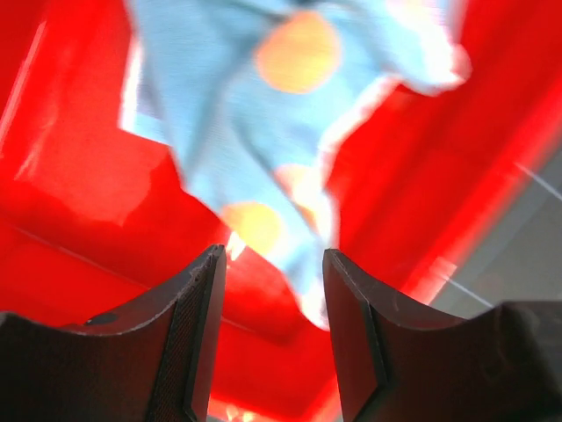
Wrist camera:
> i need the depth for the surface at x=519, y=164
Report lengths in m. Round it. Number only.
0.19
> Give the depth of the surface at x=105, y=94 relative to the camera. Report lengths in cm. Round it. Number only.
22
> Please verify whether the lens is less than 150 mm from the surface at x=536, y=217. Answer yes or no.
no
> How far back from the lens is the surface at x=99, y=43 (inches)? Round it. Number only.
8
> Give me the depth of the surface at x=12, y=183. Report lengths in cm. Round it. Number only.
23
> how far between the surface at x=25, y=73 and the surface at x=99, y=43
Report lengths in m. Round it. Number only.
0.05
